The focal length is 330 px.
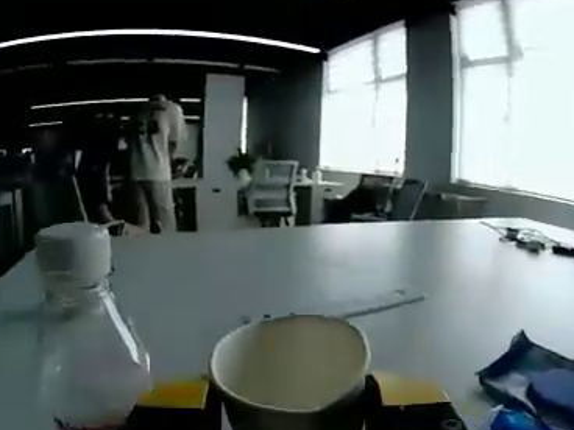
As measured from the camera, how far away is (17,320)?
331mm

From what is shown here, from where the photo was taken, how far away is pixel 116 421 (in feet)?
0.318

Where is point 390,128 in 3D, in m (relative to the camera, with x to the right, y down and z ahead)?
(1.149, -0.972, 3.465)

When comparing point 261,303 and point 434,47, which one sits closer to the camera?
point 261,303

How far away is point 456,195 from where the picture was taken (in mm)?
2414

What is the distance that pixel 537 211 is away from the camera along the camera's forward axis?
187.9cm

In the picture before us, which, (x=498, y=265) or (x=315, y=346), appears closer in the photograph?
(x=315, y=346)

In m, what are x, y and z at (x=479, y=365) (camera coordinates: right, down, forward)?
(0.216, 0.163, 0.294)

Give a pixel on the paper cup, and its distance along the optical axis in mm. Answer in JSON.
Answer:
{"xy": [294, 415], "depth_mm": 81}

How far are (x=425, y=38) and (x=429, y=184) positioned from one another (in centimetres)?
153.8

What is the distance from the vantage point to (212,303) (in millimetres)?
457

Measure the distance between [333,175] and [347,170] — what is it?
8.56 inches

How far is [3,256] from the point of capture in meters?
2.324

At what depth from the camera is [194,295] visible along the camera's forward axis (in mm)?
484

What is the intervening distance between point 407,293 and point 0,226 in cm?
348.1

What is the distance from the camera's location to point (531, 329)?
361 millimetres

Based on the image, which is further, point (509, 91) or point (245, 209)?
point (245, 209)

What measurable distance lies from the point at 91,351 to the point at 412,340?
0.361m

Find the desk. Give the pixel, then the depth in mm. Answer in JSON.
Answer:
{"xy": [265, 267], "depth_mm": 634}

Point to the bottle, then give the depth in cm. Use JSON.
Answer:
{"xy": [86, 352], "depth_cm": 9.8}
